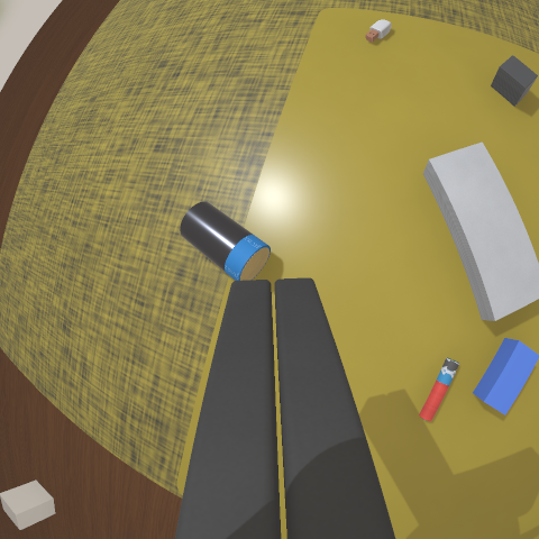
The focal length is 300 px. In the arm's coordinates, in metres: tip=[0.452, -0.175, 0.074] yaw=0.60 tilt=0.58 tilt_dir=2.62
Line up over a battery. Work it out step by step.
Battery: at (225, 241)
Spot straight below the gripper: (319, 308)
Gap right in the picture: about -0.055 m
Gap up in the picture: about 0.046 m
Picture right, in the arm's axes = (cos(yaw), sin(yaw)) = (cos(0.60), sin(0.60)) = (0.825, 0.565)
Picture up, in the arm's axes = (-sin(yaw), cos(yaw)) = (-0.565, 0.825)
Move = gap right * picture right + gap up * picture up = -0.055 * (0.825, 0.565) + 0.046 * (-0.565, 0.825) = (-0.071, 0.007) m
New position = tip + move = (0.452, -0.175) + (-0.071, 0.007) = (0.381, -0.168) m
Length of the move = sqrt((-0.071)^2 + 0.007^2) = 0.071 m
Lined up to begin with (within 0.02 m)? 0.071 >= 0.02, so no
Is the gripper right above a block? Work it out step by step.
Block: at (486, 230)
Spot straight below the gripper: (319, 308)
Gap right in the picture: about 0.117 m
Gap up in the picture: about 0.040 m
Picture right, in the arm's axes = (cos(yaw), sin(yaw)) = (cos(0.60), sin(0.60)) = (0.825, 0.565)
Picture up, in the arm's axes = (-sin(yaw), cos(yaw)) = (-0.565, 0.825)
Move = gap right * picture right + gap up * picture up = 0.117 * (0.825, 0.565) + 0.040 * (-0.565, 0.825) = (0.074, 0.099) m
New position = tip + move = (0.452, -0.175) + (0.074, 0.099) = (0.526, -0.076) m
Length of the move = sqrt(0.074^2 + 0.099^2) = 0.124 m
Lined up (within 0.02 m)? 0.124 >= 0.02, so no
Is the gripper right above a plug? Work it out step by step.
Plug: at (378, 30)
Spot straight below the gripper: (319, 308)
Gap right in the picture: about 0.082 m
Gap up in the picture: about 0.244 m
Picture right, in the arm's axes = (cos(yaw), sin(yaw)) = (cos(0.60), sin(0.60)) = (0.825, 0.565)
Picture up, in the arm's axes = (-sin(yaw), cos(yaw)) = (-0.565, 0.825)
Move = gap right * picture right + gap up * picture up = 0.082 * (0.825, 0.565) + 0.244 * (-0.565, 0.825) = (-0.070, 0.248) m
New position = tip + move = (0.452, -0.175) + (-0.070, 0.248) = (0.382, 0.073) m
Length of the move = sqrt((-0.070)^2 + 0.248^2) = 0.258 m
Lined up (within 0.02 m)? 0.258 >= 0.02, so no
